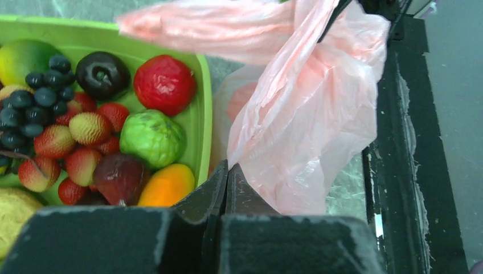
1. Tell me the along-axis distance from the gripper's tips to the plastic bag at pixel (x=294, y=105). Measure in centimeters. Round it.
3 cm
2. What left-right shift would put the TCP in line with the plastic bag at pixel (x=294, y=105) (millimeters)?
Right 39 mm
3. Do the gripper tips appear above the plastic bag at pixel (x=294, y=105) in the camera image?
No
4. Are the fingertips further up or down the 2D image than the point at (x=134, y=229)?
Up
